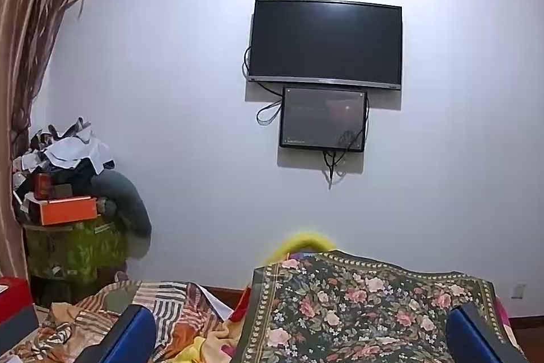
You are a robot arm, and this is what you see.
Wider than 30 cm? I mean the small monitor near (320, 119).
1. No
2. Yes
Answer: 2
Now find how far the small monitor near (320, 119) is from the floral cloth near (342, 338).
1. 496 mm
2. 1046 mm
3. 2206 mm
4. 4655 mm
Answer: 2
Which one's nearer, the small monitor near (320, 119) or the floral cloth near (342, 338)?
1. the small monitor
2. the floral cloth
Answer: 2
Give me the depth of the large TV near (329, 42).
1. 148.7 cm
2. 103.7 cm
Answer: 1
